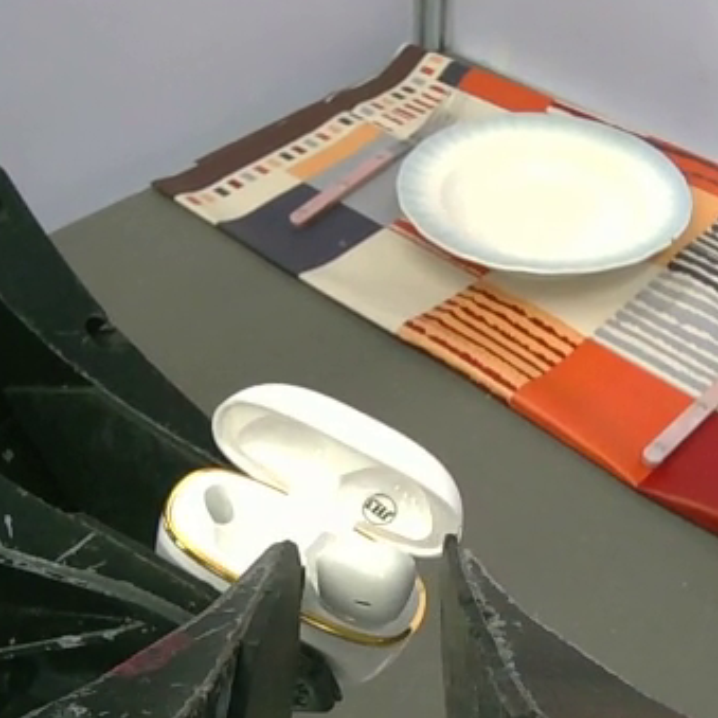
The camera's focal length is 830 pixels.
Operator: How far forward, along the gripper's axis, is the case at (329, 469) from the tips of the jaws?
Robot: about 0.023 m
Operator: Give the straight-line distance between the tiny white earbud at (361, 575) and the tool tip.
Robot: about 0.003 m
